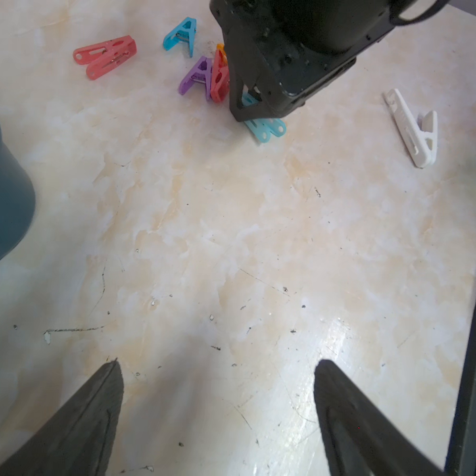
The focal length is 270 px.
Expressed in the hand's own frame, the displacement to the white clothespin near x=419, y=137 is 0.181 m right, 0.050 m up and 0.180 m forward.
The blue clothespin near x=183, y=33 lies roughly 0.295 m from the fingertips.
The along-axis distance from the fingertips to the red clothespin near x=104, y=55 works out to 0.220 m.
Aiming the tool tip at the red clothespin near x=104, y=55 without moving forward requires 0.098 m left and 0.111 m up.
